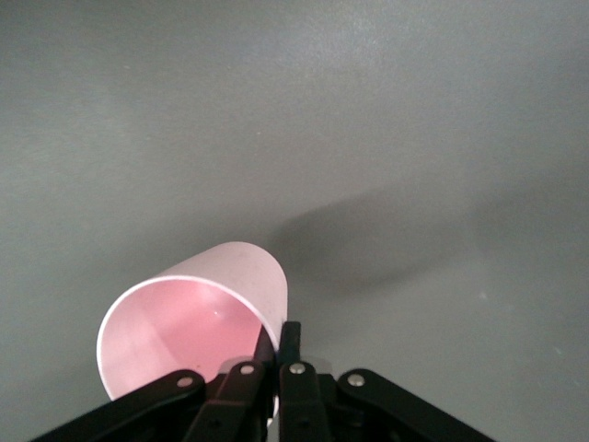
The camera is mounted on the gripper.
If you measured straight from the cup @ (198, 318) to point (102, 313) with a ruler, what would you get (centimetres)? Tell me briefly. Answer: From the cup @ (198, 318) to point (102, 313) it is 11.5 cm.
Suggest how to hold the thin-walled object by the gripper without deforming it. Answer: Pinch its wall gently
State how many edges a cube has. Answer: Twelve edges
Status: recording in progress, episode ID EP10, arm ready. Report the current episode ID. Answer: EP10
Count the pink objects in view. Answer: There is one pink object.
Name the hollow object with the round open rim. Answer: A cup
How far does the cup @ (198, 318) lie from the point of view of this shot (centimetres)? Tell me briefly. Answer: The estimated depth of the cup @ (198, 318) from the camera is 20.9 cm.
